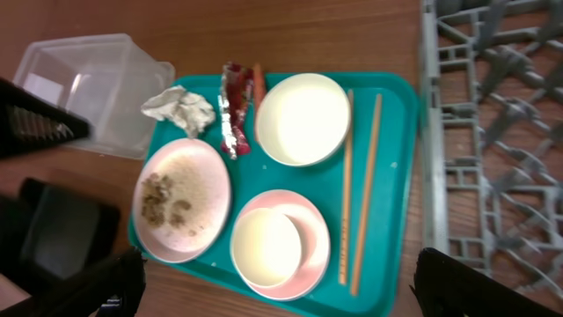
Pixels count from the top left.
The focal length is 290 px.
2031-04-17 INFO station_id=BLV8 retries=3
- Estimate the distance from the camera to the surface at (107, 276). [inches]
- 3.0 inches
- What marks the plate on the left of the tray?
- Brownish smudges or residue
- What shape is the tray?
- Rectangular with rounded corners
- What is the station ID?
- BLV8
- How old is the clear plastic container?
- I can't tell the container's age from a photo.
